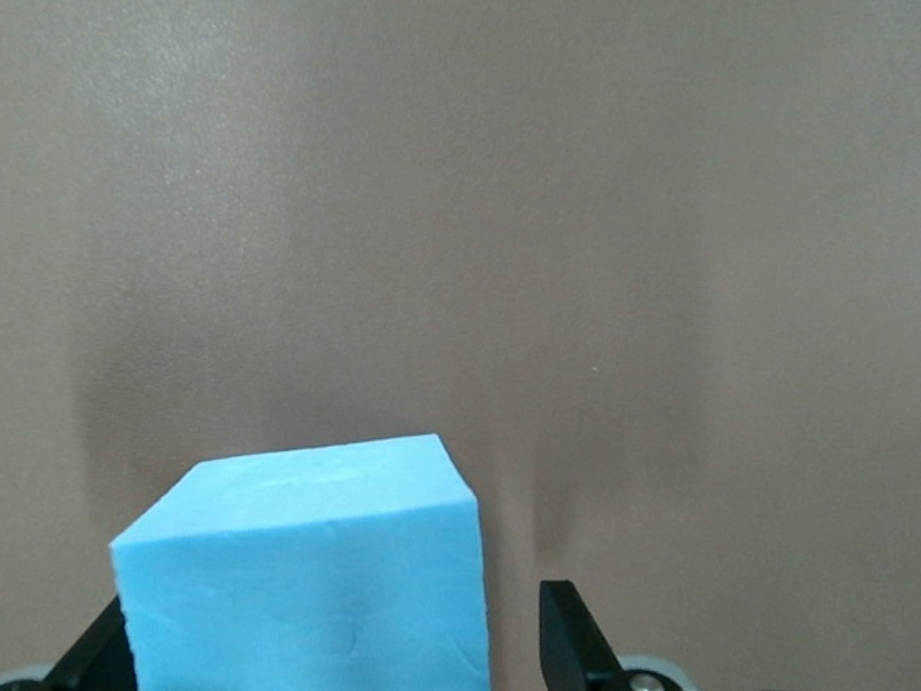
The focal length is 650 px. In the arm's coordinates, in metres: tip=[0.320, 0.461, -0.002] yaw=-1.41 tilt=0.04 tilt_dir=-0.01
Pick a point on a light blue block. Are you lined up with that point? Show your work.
Light blue block: at (300, 588)
Going straight down, the gripper lands at: (349, 593)
Offset right in the image ≈ -0.005 m
Offset up in the image ≈ 0.027 m
Image right, in the arm's axes = (cos(yaw), sin(yaw)) = (cos(-1.41), sin(-1.41)) = (0.160, -0.987)
Image up, in the arm's axes = (-sin(yaw), cos(yaw)) = (0.987, 0.160)
Move = offset right × image right + offset up × image up = -0.005 × (0.160, -0.987) + 0.027 × (0.987, 0.160) = (0.026, 0.009) m
New position = tip + move = (0.320, 0.461) + (0.026, 0.009) = (0.346, 0.470) m
Distance to move = √(0.026² + 0.009²) = 0.028 m
Lined up (within 0.02 m)? 0.028 ≥ 0.02, so no
